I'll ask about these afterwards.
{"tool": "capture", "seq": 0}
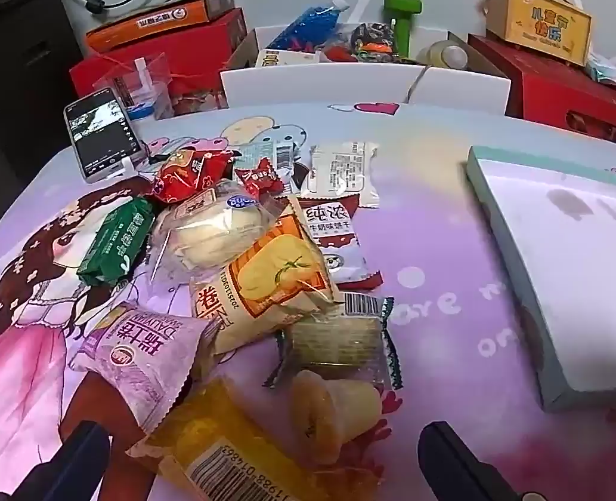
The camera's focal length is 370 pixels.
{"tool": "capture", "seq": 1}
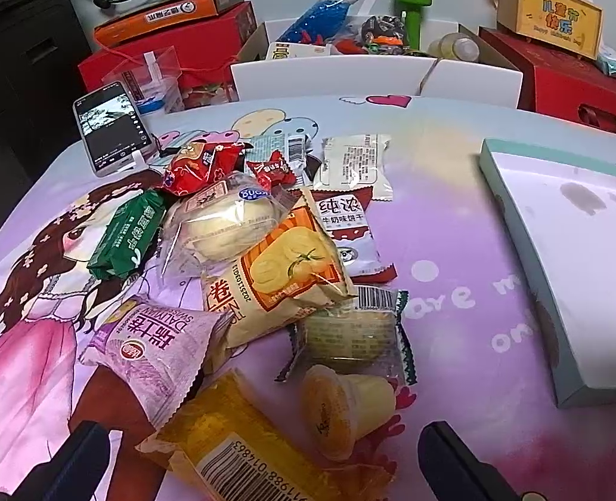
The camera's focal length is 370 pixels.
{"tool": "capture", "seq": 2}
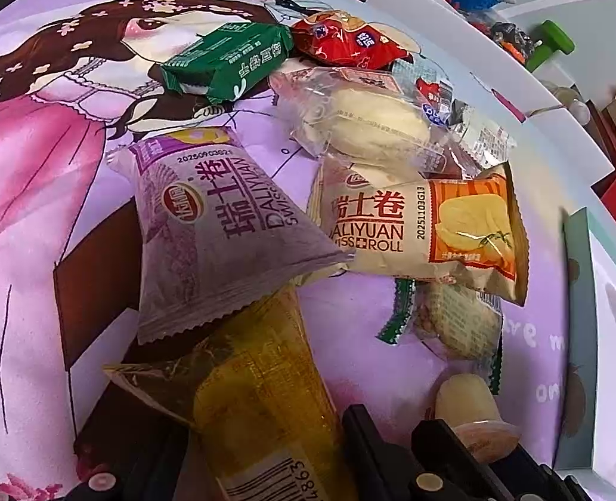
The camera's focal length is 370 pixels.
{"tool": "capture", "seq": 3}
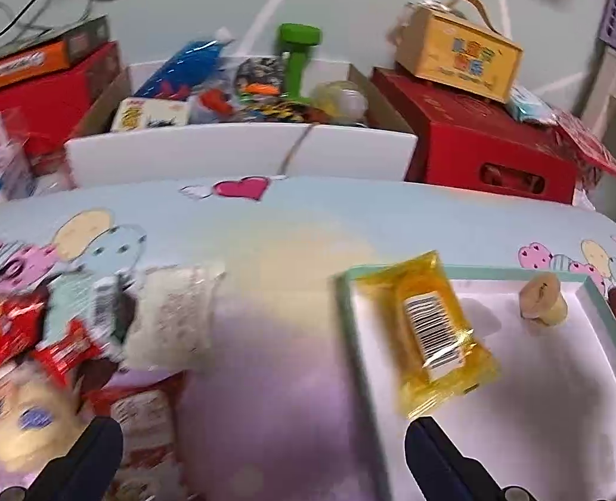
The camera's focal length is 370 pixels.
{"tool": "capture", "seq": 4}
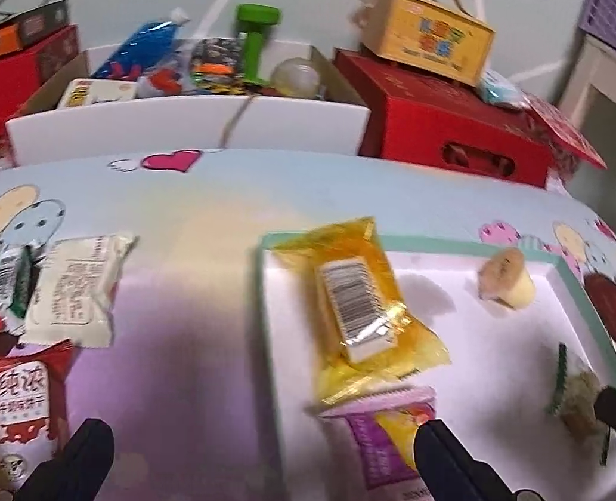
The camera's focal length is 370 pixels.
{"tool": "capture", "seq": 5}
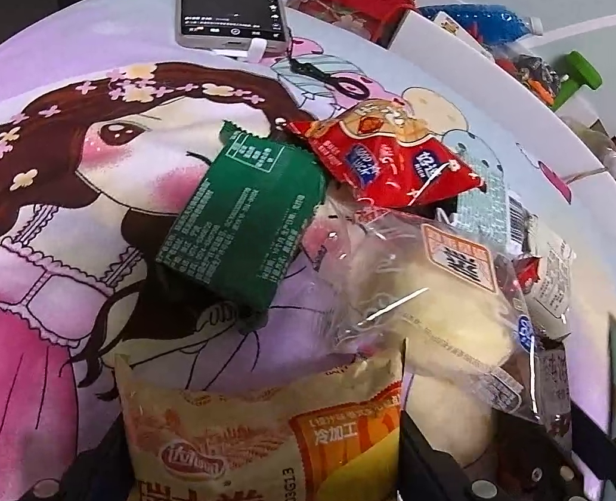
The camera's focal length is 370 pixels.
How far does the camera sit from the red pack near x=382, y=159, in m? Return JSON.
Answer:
{"result_m": 0.149}
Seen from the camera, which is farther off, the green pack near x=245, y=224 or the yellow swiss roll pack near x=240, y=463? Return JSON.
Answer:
{"result": "green pack"}
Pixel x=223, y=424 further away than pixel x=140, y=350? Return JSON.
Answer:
{"result": false}
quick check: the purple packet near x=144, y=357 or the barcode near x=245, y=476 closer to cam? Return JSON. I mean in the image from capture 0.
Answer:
{"result": "barcode"}
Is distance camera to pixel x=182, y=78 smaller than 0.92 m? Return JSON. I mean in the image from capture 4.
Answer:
{"result": true}
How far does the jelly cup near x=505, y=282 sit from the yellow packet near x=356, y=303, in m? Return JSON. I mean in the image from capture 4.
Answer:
{"result_m": 0.151}
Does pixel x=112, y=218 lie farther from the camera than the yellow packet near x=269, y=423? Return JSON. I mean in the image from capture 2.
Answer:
{"result": true}
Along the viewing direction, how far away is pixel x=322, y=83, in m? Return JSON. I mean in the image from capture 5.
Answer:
{"result_m": 0.227}
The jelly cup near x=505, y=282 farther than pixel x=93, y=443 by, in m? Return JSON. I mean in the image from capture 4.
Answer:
{"result_m": 0.181}
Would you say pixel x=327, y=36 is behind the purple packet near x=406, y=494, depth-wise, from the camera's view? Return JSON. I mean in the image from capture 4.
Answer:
{"result": true}
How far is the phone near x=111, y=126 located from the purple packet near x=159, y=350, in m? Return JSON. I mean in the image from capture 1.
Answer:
{"result_m": 0.358}
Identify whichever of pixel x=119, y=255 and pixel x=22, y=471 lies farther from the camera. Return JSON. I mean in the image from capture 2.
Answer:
{"result": "pixel x=119, y=255"}
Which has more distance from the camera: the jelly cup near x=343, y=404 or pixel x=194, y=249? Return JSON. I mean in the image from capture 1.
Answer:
{"result": "pixel x=194, y=249"}
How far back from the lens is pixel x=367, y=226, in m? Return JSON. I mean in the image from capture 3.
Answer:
{"result_m": 0.346}
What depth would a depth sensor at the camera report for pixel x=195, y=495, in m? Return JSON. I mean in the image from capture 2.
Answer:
{"result_m": 0.105}
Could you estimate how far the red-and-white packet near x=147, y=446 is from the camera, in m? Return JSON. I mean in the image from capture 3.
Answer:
{"result_m": 0.158}
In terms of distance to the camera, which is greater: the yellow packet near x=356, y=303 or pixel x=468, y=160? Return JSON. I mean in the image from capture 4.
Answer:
{"result": "pixel x=468, y=160"}
